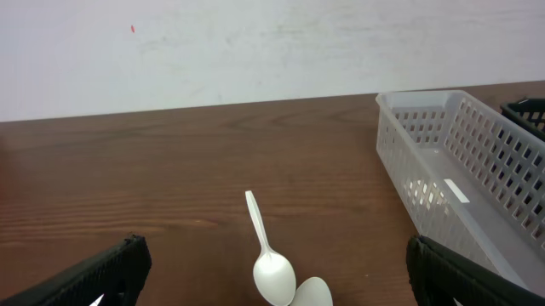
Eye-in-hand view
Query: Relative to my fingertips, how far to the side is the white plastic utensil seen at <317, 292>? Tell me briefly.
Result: Maybe 1.5 in right.
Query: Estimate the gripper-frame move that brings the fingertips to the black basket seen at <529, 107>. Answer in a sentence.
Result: You'd move 13.5 in right, 1.3 in down and 11.3 in forward.
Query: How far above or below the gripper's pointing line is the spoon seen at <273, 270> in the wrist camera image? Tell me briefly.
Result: Just 5.5 in down.
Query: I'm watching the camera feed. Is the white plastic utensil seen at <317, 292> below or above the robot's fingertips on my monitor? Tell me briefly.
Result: The white plastic utensil seen at <317, 292> appears below the robot's fingertips in the image.
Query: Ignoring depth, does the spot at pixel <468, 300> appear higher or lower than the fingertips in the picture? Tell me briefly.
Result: In the picture, the spot at pixel <468, 300> appears lower than the fingertips.
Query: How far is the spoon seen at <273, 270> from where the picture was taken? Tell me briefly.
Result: Maybe 10.1 in.
